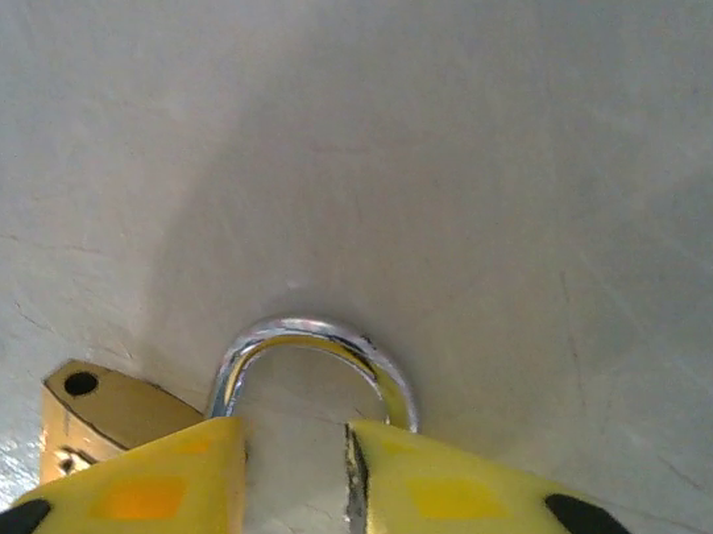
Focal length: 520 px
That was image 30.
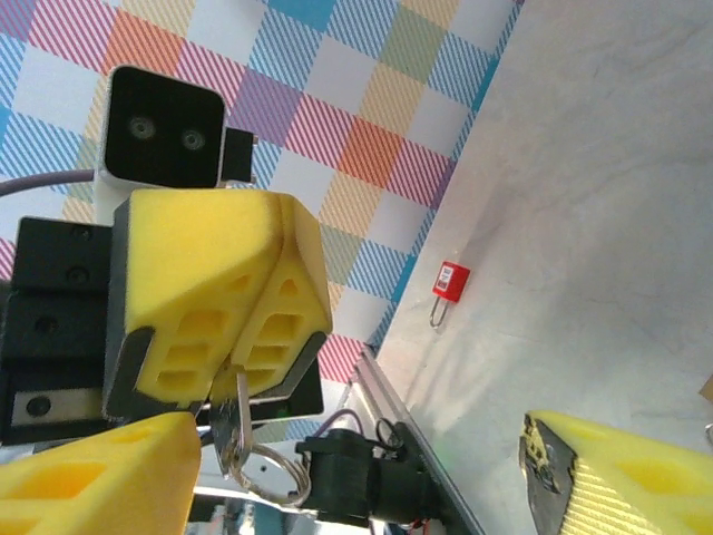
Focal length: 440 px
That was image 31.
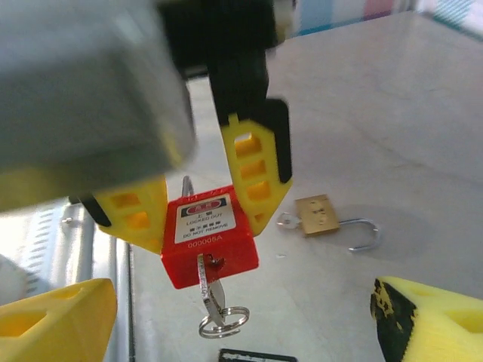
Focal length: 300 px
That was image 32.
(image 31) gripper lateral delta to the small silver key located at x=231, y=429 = left by 33 millimetres
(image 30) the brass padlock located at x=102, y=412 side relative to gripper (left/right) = left
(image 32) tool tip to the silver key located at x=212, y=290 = 27 millimetres
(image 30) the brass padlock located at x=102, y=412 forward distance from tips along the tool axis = 14 millimetres
